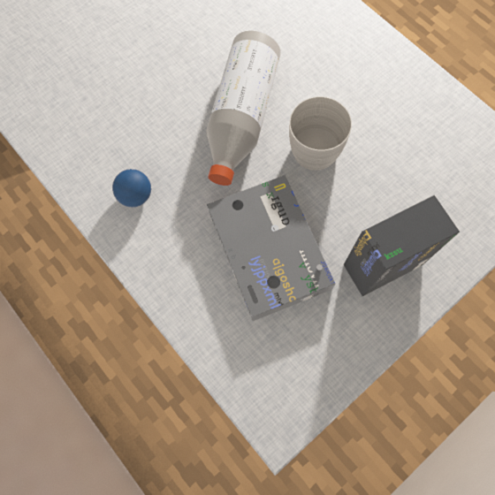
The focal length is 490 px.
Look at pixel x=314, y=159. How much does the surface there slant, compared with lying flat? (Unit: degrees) 85
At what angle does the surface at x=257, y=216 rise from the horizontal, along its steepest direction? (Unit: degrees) 0
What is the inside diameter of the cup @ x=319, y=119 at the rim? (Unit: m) 0.072
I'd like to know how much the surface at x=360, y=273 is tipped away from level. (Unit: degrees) 90
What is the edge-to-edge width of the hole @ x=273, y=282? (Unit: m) 0.016
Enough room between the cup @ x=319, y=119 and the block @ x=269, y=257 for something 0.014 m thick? Yes.
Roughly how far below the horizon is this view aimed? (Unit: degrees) 72
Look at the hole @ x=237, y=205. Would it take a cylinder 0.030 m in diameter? No.
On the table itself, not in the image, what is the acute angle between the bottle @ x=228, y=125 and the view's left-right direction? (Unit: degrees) 76
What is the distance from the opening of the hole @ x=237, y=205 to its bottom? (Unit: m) 0.008
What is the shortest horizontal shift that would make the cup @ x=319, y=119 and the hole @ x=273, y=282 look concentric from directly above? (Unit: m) 0.194
